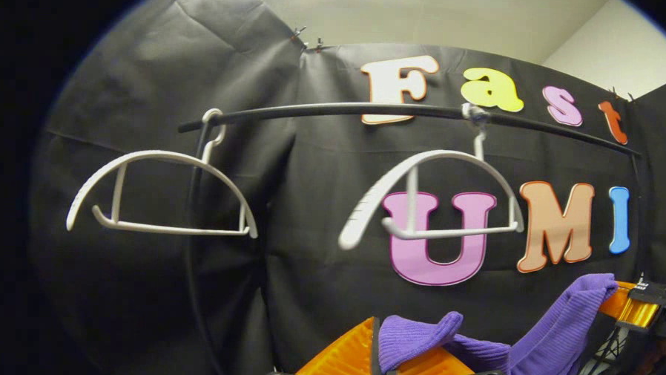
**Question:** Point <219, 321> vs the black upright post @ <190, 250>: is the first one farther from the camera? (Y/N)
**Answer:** Y.

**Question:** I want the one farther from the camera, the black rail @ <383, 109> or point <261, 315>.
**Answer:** point <261, 315>

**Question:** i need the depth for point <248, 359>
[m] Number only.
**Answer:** 0.461

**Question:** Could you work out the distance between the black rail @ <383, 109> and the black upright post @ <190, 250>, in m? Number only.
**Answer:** 0.335

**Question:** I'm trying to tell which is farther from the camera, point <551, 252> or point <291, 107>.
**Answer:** point <551, 252>

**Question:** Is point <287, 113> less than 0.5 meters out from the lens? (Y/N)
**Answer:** Y.

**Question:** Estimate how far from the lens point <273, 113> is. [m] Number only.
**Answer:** 0.281

